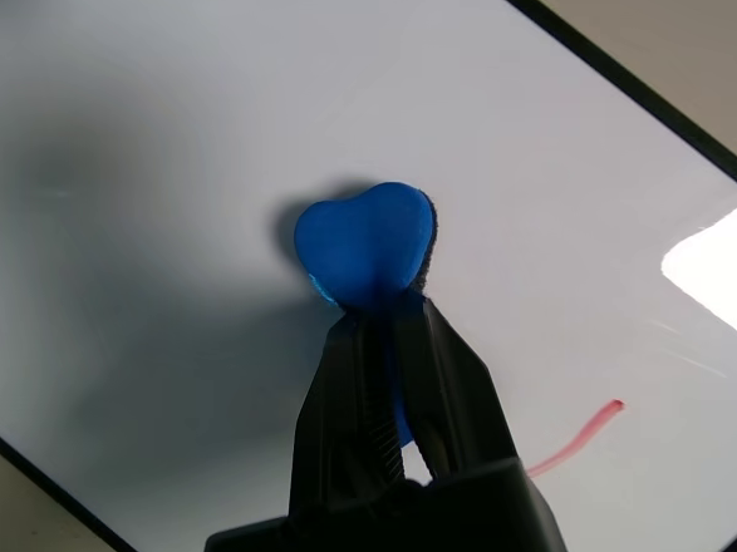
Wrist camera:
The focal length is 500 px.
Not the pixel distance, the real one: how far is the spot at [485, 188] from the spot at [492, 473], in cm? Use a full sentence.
distance from the spot at [485, 188] to the spot at [492, 473] is roughly 11.1 centimeters
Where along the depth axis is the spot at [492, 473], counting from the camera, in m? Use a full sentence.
From the viewpoint of this photo, the spot at [492, 473] is 0.065 meters away.
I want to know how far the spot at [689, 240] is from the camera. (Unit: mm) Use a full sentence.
The depth of the spot at [689, 240] is 155 millimeters.
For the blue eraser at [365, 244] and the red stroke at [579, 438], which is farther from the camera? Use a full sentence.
Measured from the camera, the farther of the blue eraser at [365, 244] and the red stroke at [579, 438] is the red stroke.
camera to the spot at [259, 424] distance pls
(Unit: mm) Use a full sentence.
The spot at [259, 424] lies at roughly 180 millimeters from the camera.
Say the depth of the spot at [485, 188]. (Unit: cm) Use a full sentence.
The spot at [485, 188] lies at roughly 15.9 centimeters from the camera.
